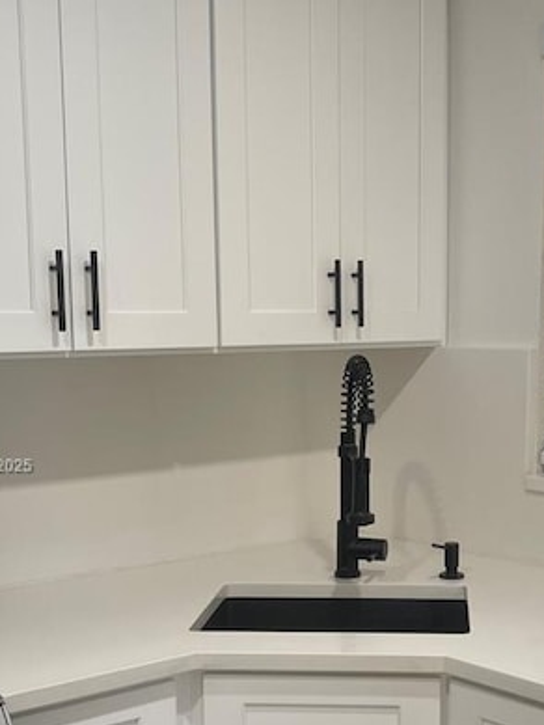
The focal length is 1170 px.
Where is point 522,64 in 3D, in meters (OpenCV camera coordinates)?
(0.55, -0.65, 2.57)

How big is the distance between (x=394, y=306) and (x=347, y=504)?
0.46 meters

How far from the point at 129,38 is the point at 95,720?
3.94 feet

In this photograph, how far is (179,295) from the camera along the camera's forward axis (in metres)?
2.28

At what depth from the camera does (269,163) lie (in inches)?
94.3

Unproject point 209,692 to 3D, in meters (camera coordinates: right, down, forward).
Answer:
(-0.11, 0.57, 1.98)

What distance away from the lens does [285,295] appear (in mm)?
2425

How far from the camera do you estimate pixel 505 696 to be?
1.84 meters

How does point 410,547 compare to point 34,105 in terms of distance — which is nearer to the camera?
point 34,105

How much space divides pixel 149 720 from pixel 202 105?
1.14 metres

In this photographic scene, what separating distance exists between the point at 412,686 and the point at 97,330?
33.5 inches

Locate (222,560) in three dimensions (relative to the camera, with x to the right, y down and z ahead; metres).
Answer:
(-0.11, 0.45, 2.67)

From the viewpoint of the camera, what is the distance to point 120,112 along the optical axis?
7.21 feet

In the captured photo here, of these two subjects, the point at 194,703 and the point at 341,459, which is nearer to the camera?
the point at 194,703

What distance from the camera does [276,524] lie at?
9.40ft

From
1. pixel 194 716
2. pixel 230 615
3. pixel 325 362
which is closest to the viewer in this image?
pixel 194 716

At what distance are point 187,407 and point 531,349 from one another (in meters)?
0.79

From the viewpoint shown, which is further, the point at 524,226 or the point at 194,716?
the point at 524,226

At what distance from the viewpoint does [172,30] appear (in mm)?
2257

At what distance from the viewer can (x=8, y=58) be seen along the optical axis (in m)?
2.06

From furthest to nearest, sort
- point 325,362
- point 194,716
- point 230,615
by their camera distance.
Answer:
point 325,362
point 230,615
point 194,716

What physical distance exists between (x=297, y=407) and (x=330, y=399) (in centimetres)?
9

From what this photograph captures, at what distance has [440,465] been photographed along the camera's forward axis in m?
2.75
